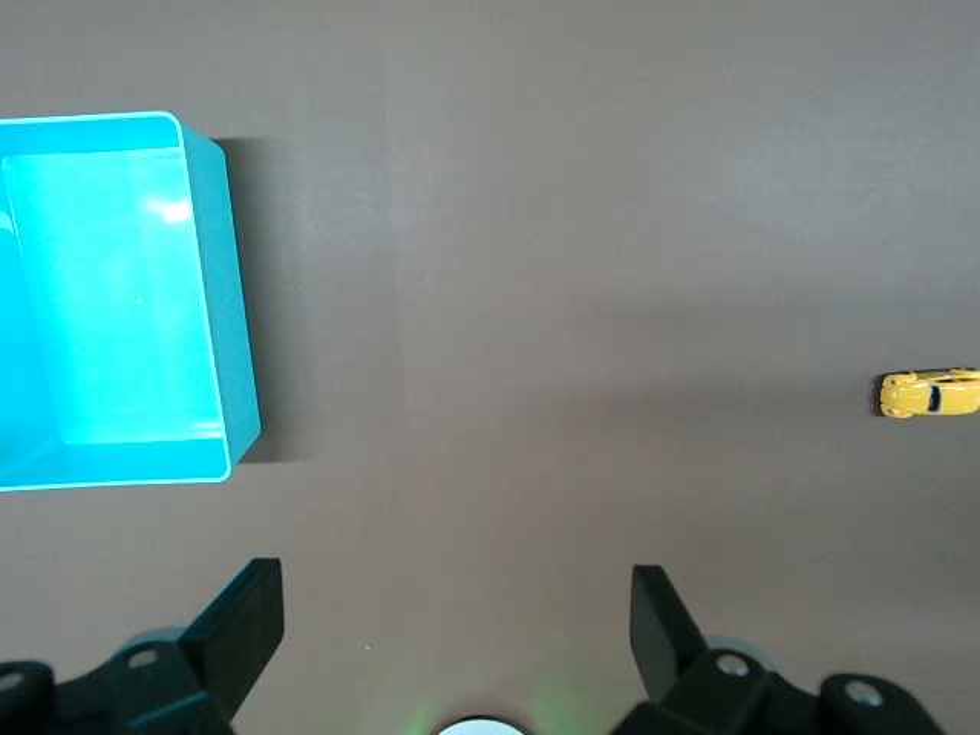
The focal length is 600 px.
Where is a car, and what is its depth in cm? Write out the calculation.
Pixel: (930, 391)
Edges: (929, 371), (931, 413)
Apparent size = √((931 − 929)² + (413 − 371)²) = 42 px
Actual size ≈ 4.5 cm
Distance = focal length × actual size / apparent size = 600 × 4.5 / 42 = 64.3 cm
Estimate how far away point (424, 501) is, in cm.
65.6
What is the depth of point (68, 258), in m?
0.599
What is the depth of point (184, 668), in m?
0.103
